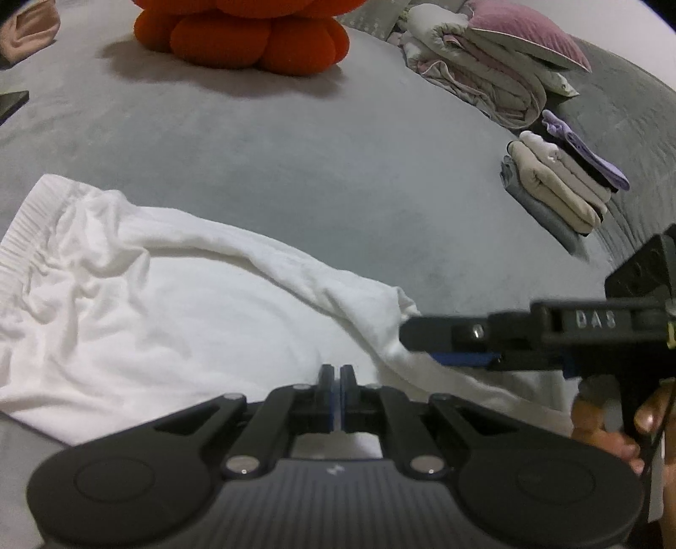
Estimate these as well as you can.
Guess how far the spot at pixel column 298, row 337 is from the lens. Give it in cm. 16.7
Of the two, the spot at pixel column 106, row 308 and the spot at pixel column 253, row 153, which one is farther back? spot at pixel column 253, row 153
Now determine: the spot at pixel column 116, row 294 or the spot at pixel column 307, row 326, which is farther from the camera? spot at pixel column 307, row 326
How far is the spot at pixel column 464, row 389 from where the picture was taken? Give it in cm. 18.8
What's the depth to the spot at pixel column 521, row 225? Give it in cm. 41.5
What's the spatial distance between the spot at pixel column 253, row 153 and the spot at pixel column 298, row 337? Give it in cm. 17.3
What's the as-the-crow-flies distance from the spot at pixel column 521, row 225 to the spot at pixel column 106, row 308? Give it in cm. 50.3
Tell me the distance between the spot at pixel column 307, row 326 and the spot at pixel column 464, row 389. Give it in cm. 10.9
